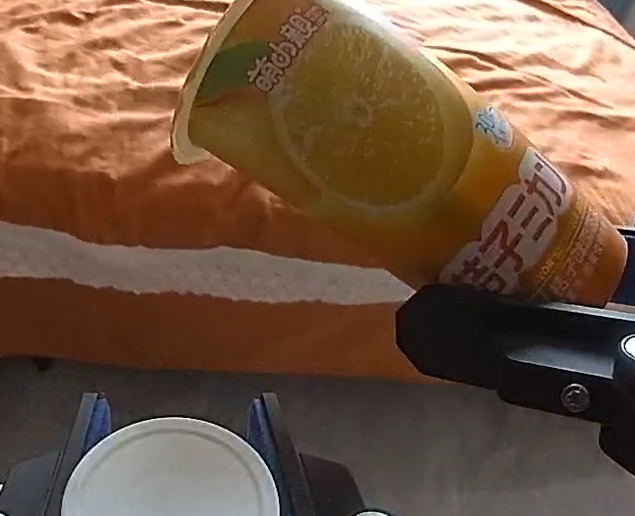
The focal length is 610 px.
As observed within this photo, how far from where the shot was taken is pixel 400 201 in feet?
0.353

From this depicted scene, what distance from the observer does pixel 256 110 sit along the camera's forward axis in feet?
0.350

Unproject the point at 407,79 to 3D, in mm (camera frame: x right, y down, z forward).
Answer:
(17, -32, 106)

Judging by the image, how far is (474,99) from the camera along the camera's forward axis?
0.111 metres

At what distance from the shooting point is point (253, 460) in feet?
0.274

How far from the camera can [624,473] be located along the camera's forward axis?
1.234m

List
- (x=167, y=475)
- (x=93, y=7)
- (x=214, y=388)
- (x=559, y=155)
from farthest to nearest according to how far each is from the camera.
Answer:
(x=214, y=388), (x=559, y=155), (x=93, y=7), (x=167, y=475)

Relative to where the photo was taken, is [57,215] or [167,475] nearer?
[167,475]

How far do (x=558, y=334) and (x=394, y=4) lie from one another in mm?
1124

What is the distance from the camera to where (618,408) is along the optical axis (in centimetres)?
8.7

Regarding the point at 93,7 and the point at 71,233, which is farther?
the point at 93,7

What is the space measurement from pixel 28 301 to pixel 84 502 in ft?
2.292

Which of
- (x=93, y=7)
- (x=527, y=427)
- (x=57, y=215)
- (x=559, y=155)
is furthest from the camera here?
(x=527, y=427)

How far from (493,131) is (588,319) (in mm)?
38

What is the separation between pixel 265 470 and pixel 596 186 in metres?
0.936

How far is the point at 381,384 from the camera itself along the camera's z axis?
1.167m

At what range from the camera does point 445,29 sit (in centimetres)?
108.8

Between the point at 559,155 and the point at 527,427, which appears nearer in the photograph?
the point at 559,155

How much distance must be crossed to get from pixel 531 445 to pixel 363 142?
1.248 m

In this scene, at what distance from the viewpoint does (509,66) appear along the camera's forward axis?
107.5 centimetres

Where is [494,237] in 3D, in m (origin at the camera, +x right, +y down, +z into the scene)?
(0.032, -0.004, 0.107)

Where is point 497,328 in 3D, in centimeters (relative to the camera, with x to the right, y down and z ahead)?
(3.3, 1.2, 10.6)

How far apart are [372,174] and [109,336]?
0.752m
